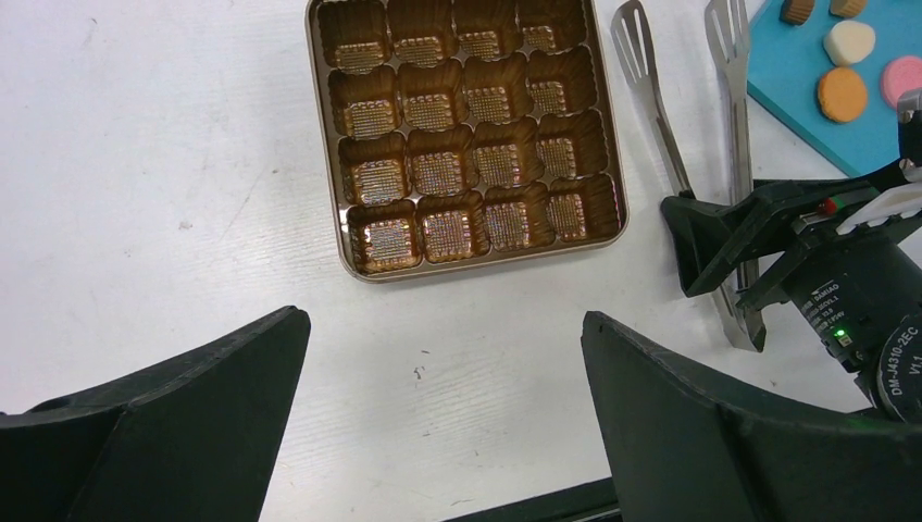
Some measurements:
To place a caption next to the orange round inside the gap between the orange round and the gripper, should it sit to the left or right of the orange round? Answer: Left.
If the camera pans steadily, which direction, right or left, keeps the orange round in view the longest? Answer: Right.
